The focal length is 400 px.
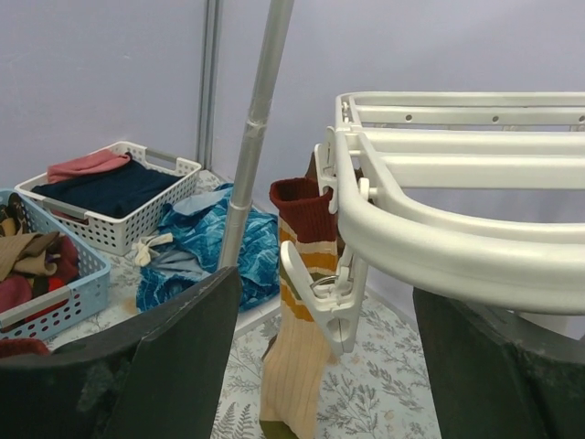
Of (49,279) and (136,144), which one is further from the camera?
(136,144)

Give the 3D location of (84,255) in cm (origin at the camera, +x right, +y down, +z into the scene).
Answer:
(-31.4, 5.5, 62.8)

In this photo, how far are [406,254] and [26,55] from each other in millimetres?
893

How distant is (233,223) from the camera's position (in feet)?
1.538

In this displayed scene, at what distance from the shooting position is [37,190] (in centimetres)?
75.0

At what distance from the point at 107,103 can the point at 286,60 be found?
401mm

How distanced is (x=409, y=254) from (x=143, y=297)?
61.0 cm

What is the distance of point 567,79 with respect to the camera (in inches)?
19.56

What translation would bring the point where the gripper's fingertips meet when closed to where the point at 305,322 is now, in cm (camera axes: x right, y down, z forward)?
(0.1, 7.8, 22.7)

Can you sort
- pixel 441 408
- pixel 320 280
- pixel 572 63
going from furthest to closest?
pixel 572 63 > pixel 320 280 > pixel 441 408

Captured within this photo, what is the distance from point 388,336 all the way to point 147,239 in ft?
1.471

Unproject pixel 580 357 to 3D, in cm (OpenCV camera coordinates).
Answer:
(4.6, 2.2, 5.9)

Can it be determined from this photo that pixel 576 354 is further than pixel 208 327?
No

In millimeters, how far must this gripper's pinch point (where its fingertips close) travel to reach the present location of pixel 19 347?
168

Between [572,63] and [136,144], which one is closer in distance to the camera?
[572,63]

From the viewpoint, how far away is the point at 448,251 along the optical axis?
75mm

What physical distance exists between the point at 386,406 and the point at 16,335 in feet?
1.644

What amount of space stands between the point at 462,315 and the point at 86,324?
0.630m

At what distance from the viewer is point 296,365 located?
1.308ft

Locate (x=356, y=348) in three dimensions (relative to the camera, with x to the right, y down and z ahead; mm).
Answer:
(108, 214, 644)

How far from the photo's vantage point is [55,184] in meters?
0.777

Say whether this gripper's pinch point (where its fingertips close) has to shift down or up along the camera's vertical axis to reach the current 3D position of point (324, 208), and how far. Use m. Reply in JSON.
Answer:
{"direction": "up", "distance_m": 0.028}

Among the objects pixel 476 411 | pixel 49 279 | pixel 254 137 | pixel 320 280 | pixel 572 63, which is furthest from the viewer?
pixel 49 279

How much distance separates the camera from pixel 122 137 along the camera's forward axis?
0.952 meters

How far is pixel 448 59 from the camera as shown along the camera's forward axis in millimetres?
601

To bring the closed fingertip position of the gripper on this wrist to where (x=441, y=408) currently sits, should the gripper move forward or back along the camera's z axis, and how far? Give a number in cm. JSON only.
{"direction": "back", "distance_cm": 4.1}

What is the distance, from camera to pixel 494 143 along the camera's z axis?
22.2cm
